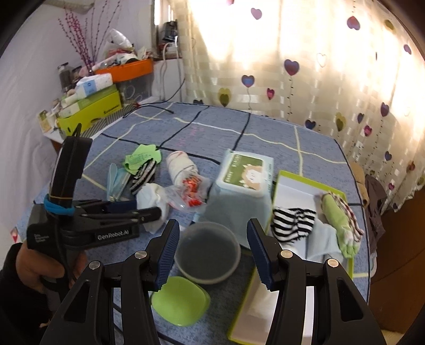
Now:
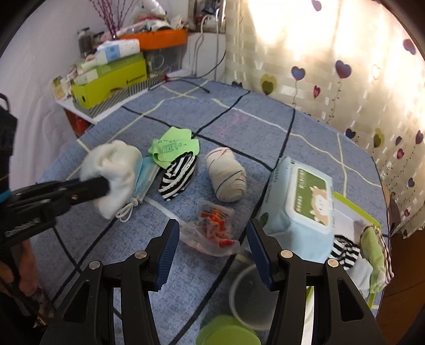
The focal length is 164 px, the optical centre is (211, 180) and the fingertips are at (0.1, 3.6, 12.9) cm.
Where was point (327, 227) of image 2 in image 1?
[258, 191]
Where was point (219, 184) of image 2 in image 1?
[175, 176]
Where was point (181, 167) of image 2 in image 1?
[144, 170]
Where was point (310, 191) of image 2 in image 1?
[242, 168]
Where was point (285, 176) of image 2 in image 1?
[223, 162]
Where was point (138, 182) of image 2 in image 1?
[114, 184]
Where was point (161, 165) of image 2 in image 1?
[131, 172]
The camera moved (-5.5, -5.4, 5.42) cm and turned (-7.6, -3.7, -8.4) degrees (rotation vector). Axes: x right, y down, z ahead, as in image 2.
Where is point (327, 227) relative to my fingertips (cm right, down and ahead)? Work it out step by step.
In image 1: (258, 191)
Lens distortion: too large to triangulate
Depth by eye ≈ 14.0 cm
Right of the camera ≈ 12.5 cm
Down from the camera ≈ 5.2 cm
Offset = (right, down, depth) - fingertips = (12.5, 5.2, 14.0) - (0.1, 3.6, 12.9) = (12.4, 1.6, 1.1) cm
If I closed now, would that point be between the fingertips? no
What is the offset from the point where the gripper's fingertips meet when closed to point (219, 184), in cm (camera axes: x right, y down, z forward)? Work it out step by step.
In image 1: (175, 176)
Lens distortion: small
Corrected for the turn = (175, 176) rotated by (7.6, 3.7, 8.4) degrees = (188, 150)
Shift in y = 150 - 184 = -34 px
Pixels from centre = 150 - 180 = -30 px
Depth = (focal length * move down - pixels from centre * move ahead) / shift = (164 * (-5.4) - (-30) * 5.42) / (-34) = (-885.6 - (-162.6)) / (-34) = -723 / (-34) = 21.3 cm
Right of the camera = (x - centre x) * depth / focal length = (219 - 211) * 21.3 / 164 = 1.0 cm
Down from the camera = (y - centre y) * depth / focal length = (184 - 180) * 21.3 / 164 = 0.5 cm
Offset = (right, down, depth) - fingertips = (1.0, 0.5, 21.3) - (0.1, 3.6, 12.9) = (0.9, -3.1, 8.4) cm
If I closed now, would that point be between the fingertips? no
